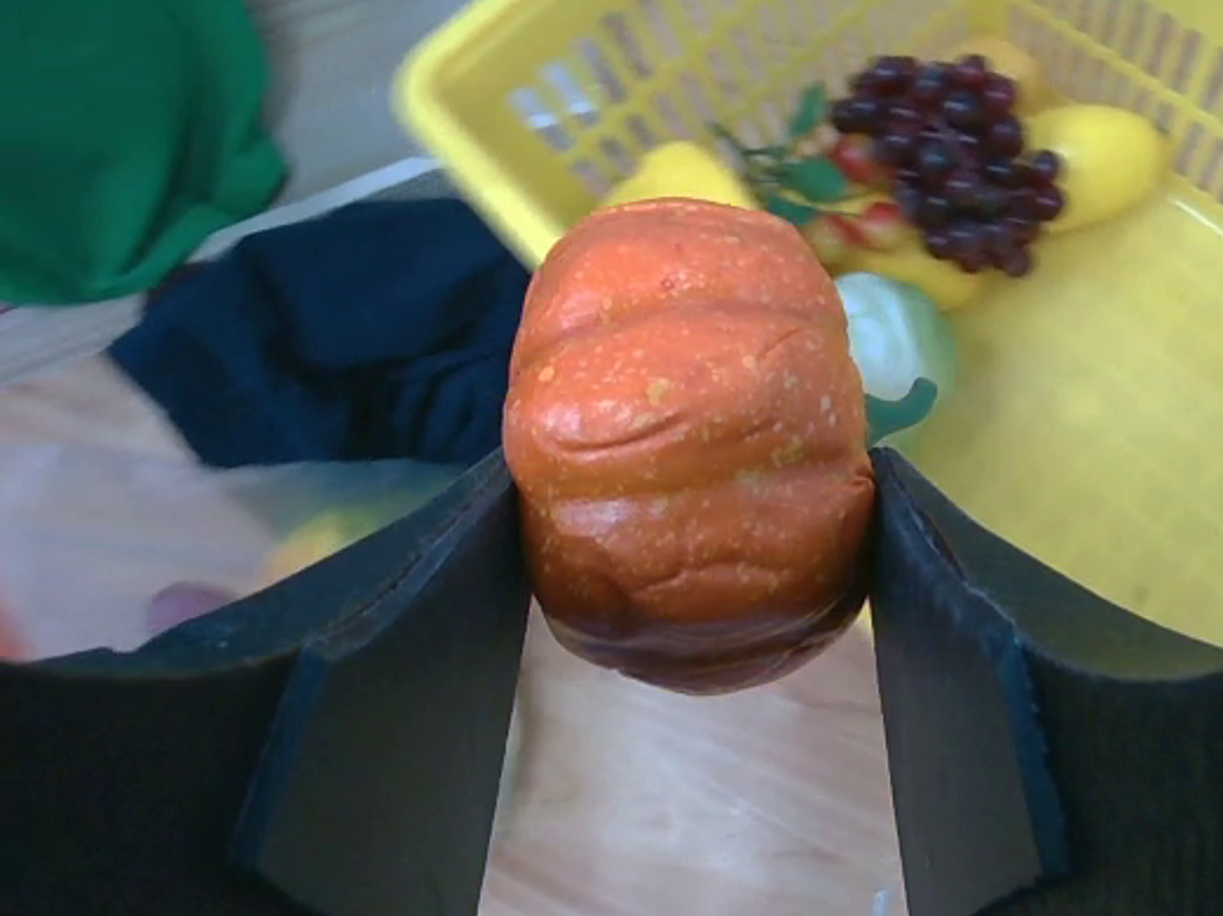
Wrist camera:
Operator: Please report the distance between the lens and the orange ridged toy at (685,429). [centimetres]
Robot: 11.1 centimetres
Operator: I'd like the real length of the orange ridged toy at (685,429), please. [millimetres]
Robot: 71 millimetres
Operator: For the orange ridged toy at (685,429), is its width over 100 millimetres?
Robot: no
